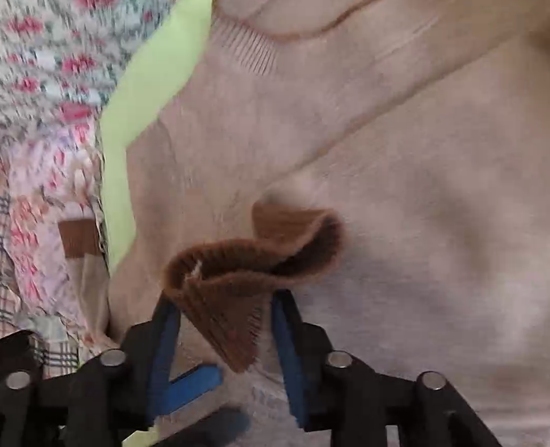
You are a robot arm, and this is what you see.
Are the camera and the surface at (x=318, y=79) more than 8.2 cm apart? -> Yes.
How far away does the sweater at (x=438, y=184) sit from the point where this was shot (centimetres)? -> 10.8 cm.
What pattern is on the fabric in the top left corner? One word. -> Floral
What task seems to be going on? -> The gripper seems to be handling or folding a brown garment.
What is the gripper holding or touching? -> A strip of brown fabric
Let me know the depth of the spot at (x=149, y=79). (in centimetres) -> 30.1 cm.
